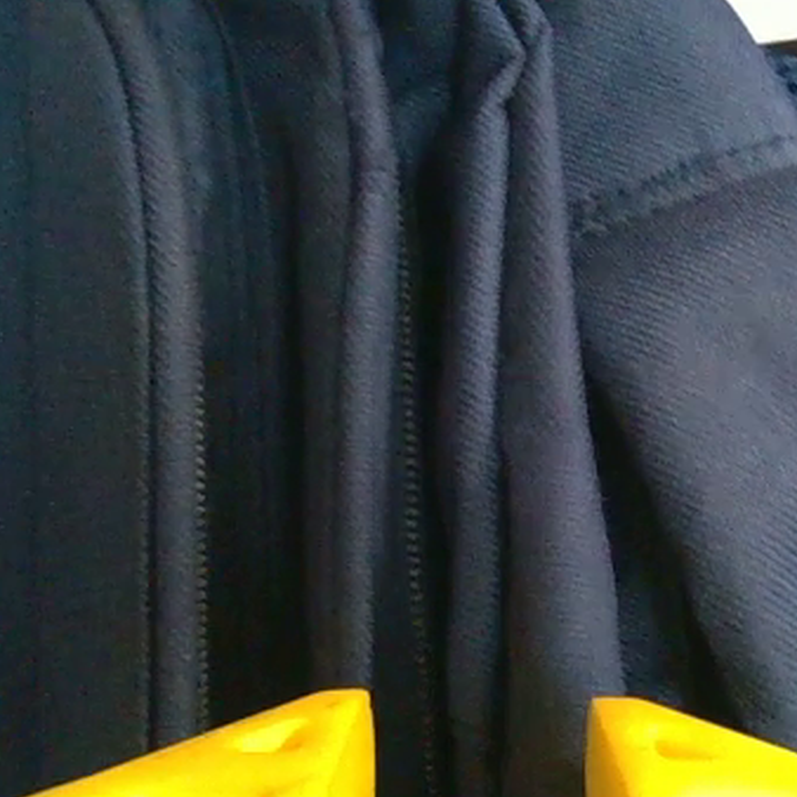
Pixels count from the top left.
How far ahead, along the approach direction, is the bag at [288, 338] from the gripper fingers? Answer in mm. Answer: roughly 49 mm
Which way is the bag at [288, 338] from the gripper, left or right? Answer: left
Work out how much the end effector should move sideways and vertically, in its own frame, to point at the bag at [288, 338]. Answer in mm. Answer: 26 mm left, then 24 mm up
